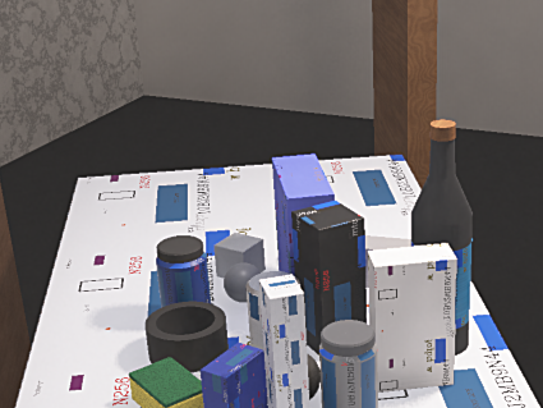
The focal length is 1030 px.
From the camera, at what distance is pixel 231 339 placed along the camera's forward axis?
1.381 meters

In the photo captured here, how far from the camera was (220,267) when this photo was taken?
154.7cm

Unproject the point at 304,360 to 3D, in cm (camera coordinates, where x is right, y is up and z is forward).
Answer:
(3.5, -16.8, 110.4)

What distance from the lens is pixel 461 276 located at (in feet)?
4.150

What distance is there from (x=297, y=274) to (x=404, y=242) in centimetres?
22.5

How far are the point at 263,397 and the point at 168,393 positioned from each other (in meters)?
0.111

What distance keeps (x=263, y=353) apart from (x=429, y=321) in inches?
7.91

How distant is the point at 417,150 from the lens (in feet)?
8.083

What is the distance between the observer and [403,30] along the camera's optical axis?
7.907ft

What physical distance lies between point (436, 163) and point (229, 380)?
358 millimetres

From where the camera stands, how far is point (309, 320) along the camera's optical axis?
132.7cm

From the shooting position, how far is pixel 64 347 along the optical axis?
4.561 ft

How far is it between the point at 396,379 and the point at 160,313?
1.081 ft

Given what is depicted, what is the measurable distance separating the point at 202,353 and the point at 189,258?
139mm

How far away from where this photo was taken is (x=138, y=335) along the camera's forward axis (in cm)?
140.6

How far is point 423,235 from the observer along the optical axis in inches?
49.14

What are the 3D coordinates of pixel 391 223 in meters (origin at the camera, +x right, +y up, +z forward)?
(0.199, -0.031, 1.707)

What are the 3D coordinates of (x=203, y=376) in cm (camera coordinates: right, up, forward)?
(-7.5, -19.1, 114.2)
